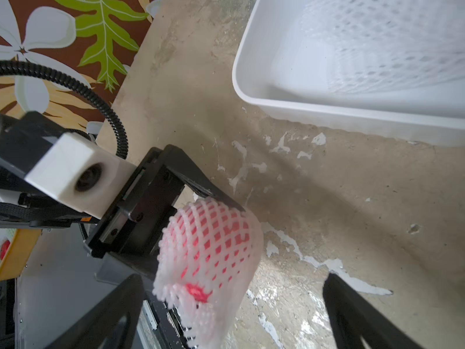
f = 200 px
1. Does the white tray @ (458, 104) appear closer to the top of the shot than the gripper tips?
yes
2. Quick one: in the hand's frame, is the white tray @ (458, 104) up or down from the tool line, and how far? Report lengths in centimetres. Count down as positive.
-6.3
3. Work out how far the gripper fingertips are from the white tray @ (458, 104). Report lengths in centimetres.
22.4
